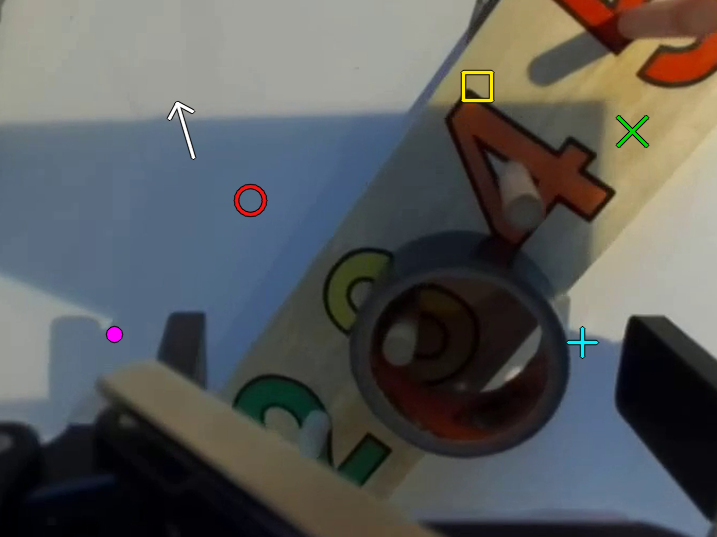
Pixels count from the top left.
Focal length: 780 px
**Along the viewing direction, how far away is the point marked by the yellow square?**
0.182m.

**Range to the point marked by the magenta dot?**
0.228m.

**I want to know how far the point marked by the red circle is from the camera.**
0.211m.

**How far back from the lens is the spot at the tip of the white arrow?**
0.207m.

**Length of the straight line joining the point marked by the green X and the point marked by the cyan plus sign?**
0.056m.

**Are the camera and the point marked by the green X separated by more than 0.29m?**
Nope.

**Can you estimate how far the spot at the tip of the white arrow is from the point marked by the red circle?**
0.033m.

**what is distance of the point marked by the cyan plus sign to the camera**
0.207m.

